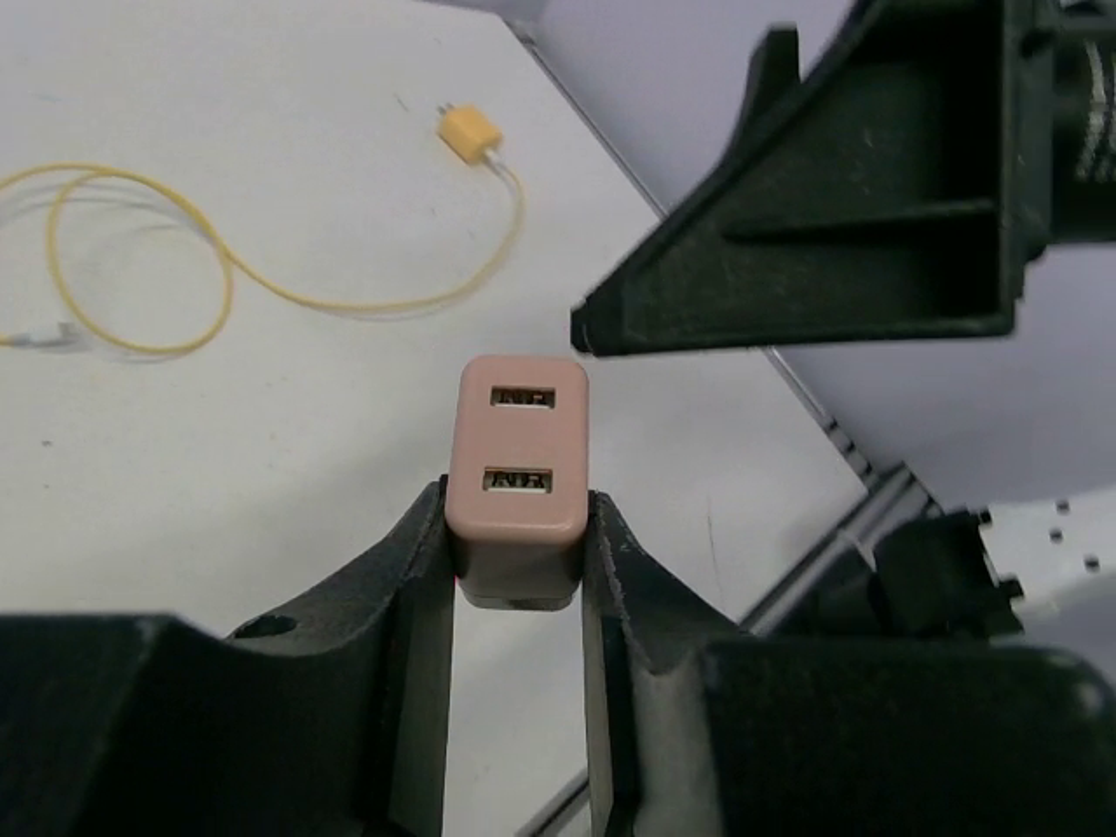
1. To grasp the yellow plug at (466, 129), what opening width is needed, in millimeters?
55mm
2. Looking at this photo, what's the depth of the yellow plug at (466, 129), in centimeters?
60.8cm
